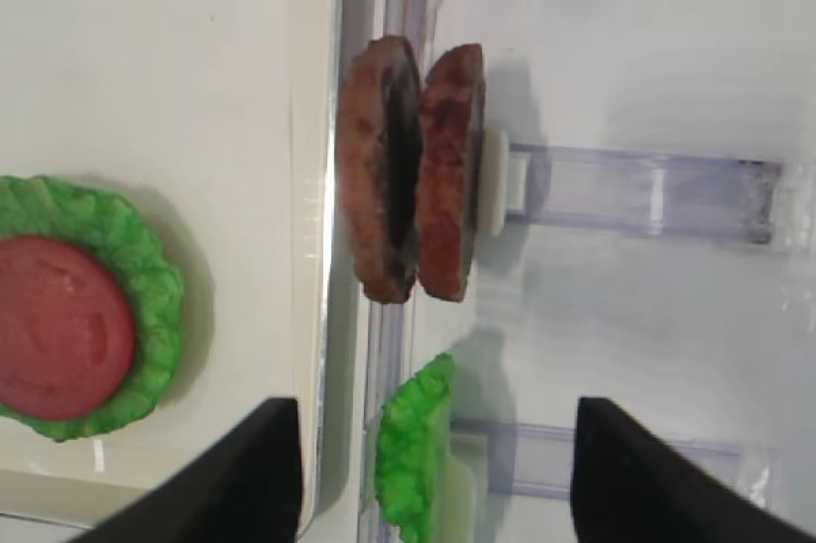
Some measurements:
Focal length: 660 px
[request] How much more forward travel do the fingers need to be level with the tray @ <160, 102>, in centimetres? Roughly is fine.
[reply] 21 cm.
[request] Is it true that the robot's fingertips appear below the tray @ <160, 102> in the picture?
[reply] Yes.
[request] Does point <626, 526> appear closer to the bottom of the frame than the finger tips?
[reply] Yes.
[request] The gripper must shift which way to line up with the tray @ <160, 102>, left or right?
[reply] Left.
